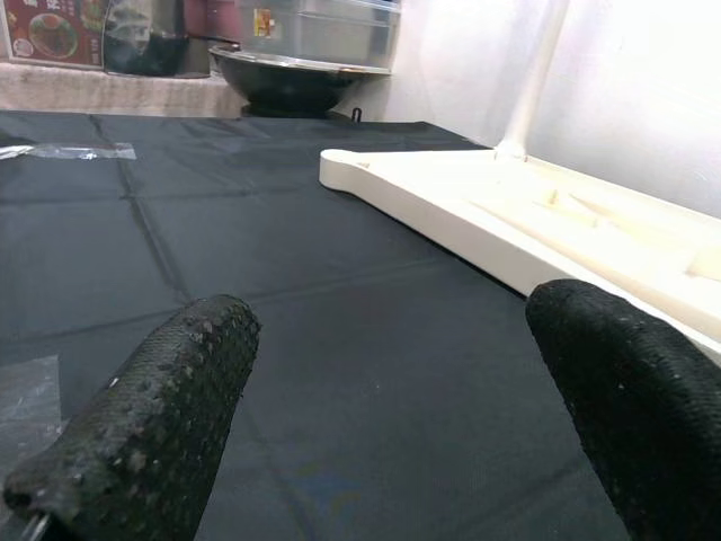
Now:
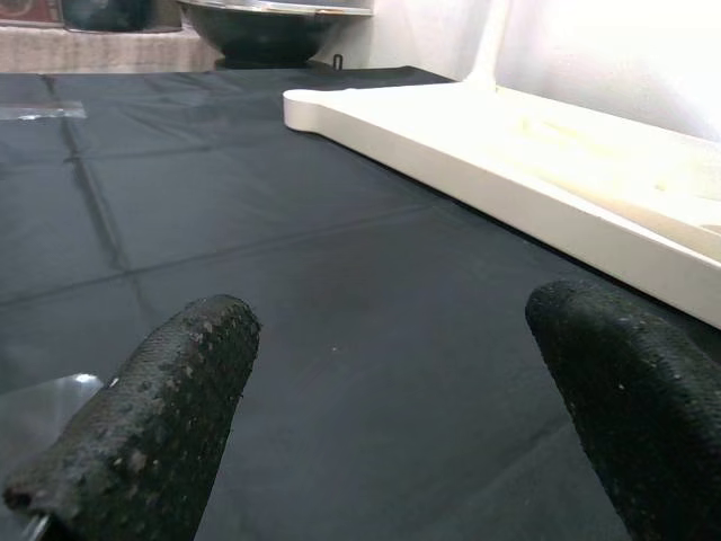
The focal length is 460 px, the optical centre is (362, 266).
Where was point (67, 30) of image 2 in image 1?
[105, 73]
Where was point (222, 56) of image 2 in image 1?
[247, 103]
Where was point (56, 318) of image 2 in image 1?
[132, 345]
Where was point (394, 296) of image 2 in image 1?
[427, 342]
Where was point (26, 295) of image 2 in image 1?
[103, 324]
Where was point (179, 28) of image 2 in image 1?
[208, 75]
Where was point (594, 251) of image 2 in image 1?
hidden
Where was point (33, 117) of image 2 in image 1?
[90, 157]
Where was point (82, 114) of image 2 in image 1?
[133, 155]
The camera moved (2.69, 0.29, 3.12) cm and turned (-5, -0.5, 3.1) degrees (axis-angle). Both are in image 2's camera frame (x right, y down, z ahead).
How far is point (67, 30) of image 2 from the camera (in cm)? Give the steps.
In image 1: (105, 73)
Lens distortion: small
With the camera's turn undone = (105, 73) rotated by (5, 0.5, -3.1) degrees = (88, 40)
Shift in x = 88 - 67 = 21 px
Pixels from centre = 88 - 362 = -274 px
Depth = (focal length * move right - pixels from centre * move ahead) / shift = (460 * 2.69 - (-274) * 3.12) / 21 = (1237.4 - (-854.88)) / 21 = 2092.28 / 21 = 99.6 cm
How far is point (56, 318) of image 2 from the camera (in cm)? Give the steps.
In image 1: (132, 345)
Lens distortion: small
With the camera's turn undone = (132, 345) rotated by (5, 0.5, -3.1) degrees = (143, 316)
Shift in x = 143 - 56 = 87 px
Pixels from centre = 143 - 362 = -219 px
Depth = (focal length * move right - pixels from centre * move ahead) / shift = (460 * 2.69 - (-219) * 3.12) / 87 = (1237.4 - (-683.28)) / 87 = 1920.68 / 87 = 22.1 cm
